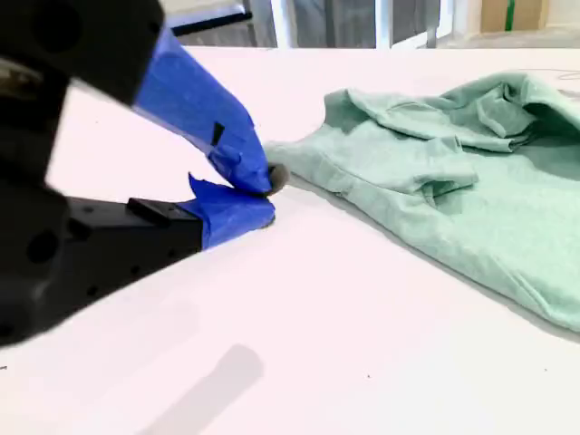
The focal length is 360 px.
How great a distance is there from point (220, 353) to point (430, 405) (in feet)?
0.247

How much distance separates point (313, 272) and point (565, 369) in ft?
0.322

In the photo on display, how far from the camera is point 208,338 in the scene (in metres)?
0.143

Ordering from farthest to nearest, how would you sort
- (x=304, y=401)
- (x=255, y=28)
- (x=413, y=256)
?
(x=255, y=28) → (x=413, y=256) → (x=304, y=401)

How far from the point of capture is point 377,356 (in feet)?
0.418

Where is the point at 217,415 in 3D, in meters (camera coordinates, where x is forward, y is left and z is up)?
(0.116, 0.025, -0.063)

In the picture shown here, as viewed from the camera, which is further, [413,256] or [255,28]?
[255,28]

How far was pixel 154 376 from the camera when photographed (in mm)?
131

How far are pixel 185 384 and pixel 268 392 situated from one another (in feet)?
0.102

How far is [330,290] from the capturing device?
15.7 centimetres

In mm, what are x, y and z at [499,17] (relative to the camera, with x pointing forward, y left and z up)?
(1437, -841, 833)

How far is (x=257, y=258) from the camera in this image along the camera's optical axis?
179 mm

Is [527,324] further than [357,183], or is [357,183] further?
[357,183]

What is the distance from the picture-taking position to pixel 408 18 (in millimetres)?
1632

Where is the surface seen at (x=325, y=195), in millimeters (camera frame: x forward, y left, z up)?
(222, -20, 17)

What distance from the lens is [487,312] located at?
13.8cm

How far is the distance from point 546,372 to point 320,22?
1.797 meters

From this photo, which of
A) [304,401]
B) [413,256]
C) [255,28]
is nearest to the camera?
[304,401]

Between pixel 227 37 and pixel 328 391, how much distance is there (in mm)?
1631

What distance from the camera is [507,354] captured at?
0.122 metres

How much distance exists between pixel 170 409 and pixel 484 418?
100 mm

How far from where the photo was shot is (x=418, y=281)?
0.155 meters

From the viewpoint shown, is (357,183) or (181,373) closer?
(181,373)
